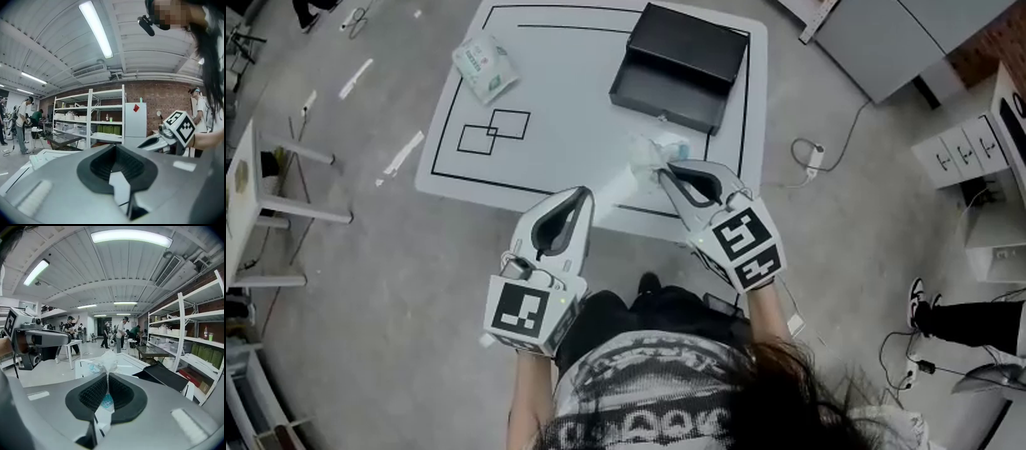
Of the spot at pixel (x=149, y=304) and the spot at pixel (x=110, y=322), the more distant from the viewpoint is the spot at pixel (x=110, y=322).
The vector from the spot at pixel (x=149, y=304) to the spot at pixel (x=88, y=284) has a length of 387 cm.
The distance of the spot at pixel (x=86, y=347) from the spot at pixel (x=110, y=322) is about 298 cm.
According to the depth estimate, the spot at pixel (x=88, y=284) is 206 cm from the camera.
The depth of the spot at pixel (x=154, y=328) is 248 cm.
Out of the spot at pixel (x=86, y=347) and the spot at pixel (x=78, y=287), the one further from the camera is the spot at pixel (x=86, y=347).
